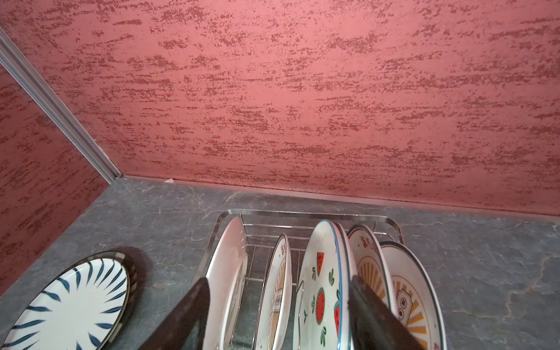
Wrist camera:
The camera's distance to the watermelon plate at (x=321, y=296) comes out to 11.2 inches.
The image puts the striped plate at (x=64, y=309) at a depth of 15.6 inches.
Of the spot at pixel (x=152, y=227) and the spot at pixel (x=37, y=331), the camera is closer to the spot at pixel (x=37, y=331).
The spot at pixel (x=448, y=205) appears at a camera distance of 19.3 inches.
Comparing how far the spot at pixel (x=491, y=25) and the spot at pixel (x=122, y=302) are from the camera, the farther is the spot at pixel (x=122, y=302).
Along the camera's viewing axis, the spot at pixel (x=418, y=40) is 11.7 inches out.
